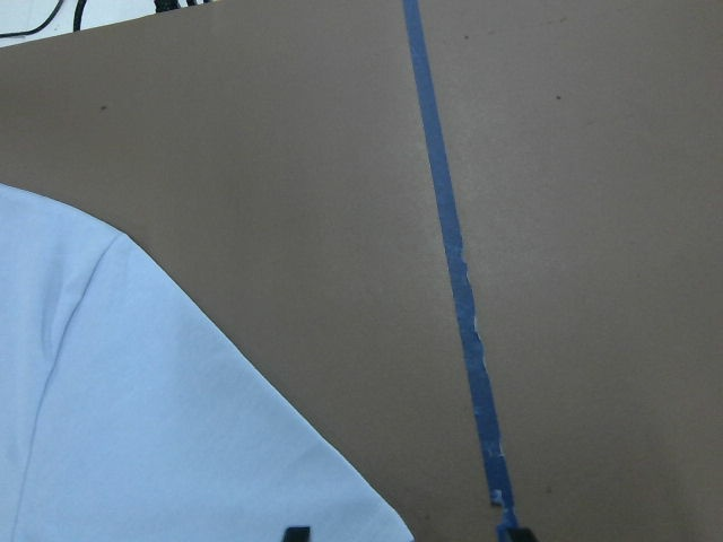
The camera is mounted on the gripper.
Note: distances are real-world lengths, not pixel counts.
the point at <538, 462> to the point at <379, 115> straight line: 212mm
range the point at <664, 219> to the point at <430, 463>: 173mm
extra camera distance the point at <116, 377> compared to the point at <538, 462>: 42mm
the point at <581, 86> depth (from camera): 309mm
